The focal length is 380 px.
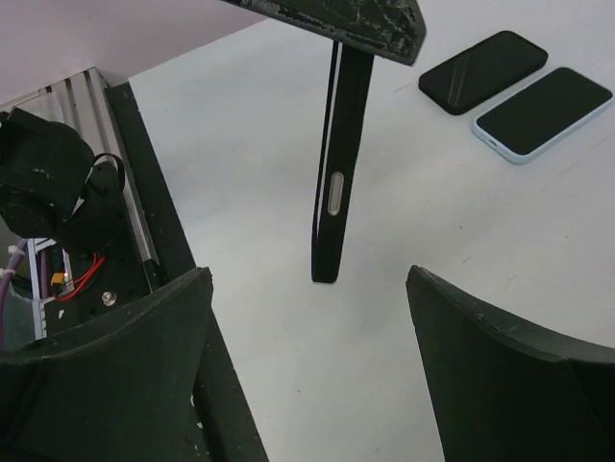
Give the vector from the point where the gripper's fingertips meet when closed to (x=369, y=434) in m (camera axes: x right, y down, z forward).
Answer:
(0.047, 0.142, 0.146)

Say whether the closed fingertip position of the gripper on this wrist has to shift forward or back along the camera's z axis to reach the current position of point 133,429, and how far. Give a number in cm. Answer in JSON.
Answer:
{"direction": "back", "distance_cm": 6.4}

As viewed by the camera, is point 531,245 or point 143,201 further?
point 143,201

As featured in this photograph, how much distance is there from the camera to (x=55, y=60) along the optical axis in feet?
1.766

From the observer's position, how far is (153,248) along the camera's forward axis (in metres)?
0.404

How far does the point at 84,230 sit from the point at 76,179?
6.2 centimetres

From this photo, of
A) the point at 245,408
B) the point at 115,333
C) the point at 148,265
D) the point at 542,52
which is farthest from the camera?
the point at 542,52

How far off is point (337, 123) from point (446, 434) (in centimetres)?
10.9

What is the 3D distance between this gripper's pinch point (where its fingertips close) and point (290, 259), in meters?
0.229

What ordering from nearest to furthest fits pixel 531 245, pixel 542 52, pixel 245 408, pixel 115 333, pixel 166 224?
pixel 115 333 < pixel 245 408 < pixel 531 245 < pixel 166 224 < pixel 542 52

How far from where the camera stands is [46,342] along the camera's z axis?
8.0cm

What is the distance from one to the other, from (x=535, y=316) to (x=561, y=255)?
67 mm

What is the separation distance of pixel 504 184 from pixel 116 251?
1.348ft

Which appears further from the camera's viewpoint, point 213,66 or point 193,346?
point 213,66

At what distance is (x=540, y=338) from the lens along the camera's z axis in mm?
79

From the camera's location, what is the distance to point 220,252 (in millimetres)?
391

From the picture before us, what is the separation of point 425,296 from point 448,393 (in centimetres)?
3.2

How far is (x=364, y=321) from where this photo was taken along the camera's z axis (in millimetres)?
338

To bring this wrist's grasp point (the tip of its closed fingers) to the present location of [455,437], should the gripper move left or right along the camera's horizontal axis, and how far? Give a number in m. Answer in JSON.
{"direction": "right", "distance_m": 0.040}

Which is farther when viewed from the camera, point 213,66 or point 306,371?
point 213,66

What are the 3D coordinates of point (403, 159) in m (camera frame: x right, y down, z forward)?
(0.101, -0.082, 0.417)

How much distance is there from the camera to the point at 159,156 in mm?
468

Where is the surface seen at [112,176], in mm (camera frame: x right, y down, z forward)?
(-233, -67, 438)

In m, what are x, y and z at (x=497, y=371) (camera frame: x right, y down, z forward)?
(0.039, 0.029, 0.077)

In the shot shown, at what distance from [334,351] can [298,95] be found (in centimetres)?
32.5

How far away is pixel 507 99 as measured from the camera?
427 mm

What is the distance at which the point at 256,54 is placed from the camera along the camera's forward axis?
53.9 centimetres
